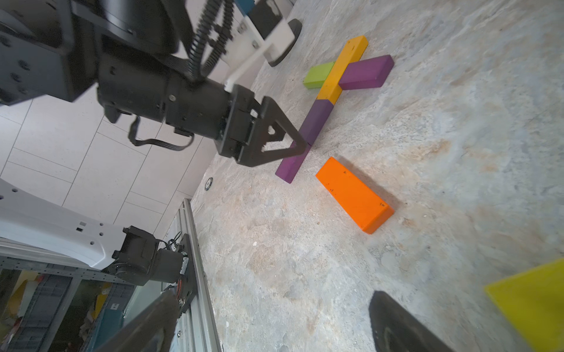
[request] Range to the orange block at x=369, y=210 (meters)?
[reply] around 0.173 meters
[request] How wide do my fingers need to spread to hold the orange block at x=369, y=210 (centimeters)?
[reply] around 2.9 centimeters
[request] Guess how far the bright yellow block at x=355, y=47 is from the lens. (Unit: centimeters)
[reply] around 27.4 centimeters
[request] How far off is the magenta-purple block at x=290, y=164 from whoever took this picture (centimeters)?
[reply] around 28.7 centimeters
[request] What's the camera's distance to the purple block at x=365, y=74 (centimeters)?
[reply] around 24.0 centimeters
